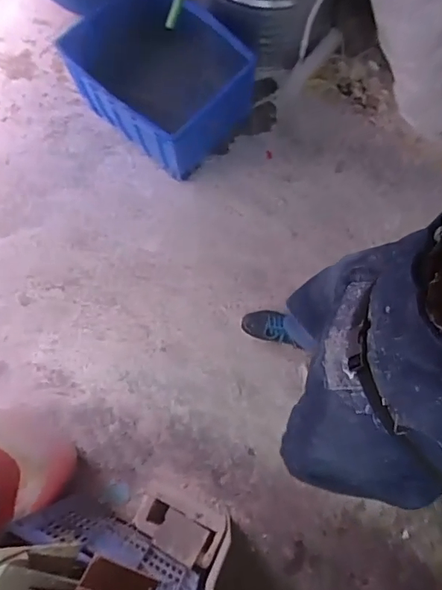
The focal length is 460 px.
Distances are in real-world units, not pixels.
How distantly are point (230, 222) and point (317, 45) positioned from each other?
68.2 centimetres

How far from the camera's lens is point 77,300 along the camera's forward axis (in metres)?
1.547

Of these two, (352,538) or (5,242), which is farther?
(5,242)

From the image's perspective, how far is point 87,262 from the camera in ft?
5.135

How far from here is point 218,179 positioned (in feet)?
5.245

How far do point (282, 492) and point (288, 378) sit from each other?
350 mm

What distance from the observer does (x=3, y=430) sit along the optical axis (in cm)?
138.6

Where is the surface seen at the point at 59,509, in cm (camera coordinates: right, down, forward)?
(-44.5, 59.1, 129.0)

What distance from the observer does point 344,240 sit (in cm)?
161.3

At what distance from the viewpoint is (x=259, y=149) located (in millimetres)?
1614

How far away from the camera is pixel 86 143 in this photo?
5.384 ft

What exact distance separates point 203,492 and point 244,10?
1510 mm

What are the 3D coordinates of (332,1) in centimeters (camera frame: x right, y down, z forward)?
(35.7, -93.7, 142.7)

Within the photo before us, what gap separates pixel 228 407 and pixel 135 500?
0.384 meters

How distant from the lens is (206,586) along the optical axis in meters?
1.177

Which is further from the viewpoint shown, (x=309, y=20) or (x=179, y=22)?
(x=179, y=22)

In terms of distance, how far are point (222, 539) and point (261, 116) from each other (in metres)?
1.377

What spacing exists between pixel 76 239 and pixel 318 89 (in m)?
1.021

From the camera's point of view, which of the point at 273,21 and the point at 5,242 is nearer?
the point at 273,21

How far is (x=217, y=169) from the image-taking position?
159.4 centimetres

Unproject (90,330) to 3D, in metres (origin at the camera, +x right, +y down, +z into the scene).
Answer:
(-0.432, 0.115, 1.539)
